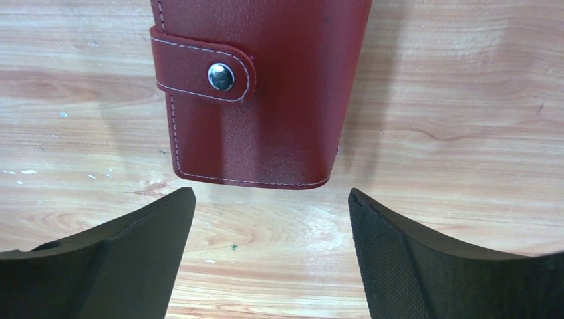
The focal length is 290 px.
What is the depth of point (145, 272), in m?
0.099
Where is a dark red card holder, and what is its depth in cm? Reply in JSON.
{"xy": [255, 122], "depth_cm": 11.0}
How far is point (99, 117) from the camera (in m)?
0.145
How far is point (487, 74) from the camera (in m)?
0.122
